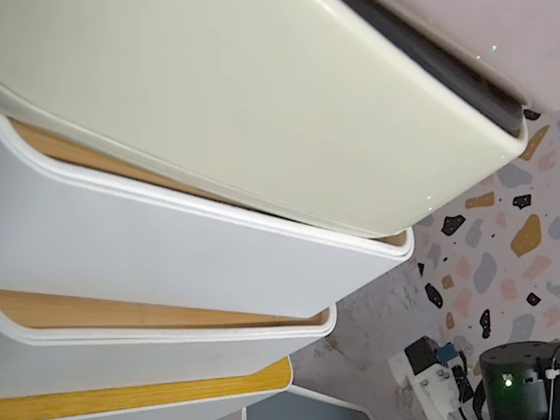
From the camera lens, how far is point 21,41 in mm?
115

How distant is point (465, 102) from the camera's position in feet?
0.531

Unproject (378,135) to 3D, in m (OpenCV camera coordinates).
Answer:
(0.027, -0.018, 0.160)

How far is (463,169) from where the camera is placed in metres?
0.188

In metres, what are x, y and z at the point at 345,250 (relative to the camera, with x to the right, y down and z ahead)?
(0.024, 0.015, 0.212)

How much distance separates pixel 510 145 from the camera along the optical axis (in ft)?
0.602

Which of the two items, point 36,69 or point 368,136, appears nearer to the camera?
point 36,69

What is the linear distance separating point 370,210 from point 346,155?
0.035 m

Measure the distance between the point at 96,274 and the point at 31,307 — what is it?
0.024 meters

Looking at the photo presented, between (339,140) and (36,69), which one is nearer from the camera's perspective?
(36,69)

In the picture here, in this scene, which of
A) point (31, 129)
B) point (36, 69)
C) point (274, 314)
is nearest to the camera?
point (36, 69)

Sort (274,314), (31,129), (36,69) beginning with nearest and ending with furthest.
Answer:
(36,69) < (31,129) < (274,314)

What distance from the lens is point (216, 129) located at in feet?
0.464

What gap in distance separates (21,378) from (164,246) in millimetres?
77

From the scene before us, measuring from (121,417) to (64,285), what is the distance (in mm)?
102

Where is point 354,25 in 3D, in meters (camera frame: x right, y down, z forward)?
(0.015, -0.035, 0.127)

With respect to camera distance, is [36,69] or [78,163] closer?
[36,69]

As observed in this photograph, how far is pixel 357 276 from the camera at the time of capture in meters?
0.239

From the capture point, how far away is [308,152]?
6.23 inches

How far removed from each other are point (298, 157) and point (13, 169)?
7.1 centimetres

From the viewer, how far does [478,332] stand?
91.5 centimetres

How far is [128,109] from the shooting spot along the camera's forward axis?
0.130m
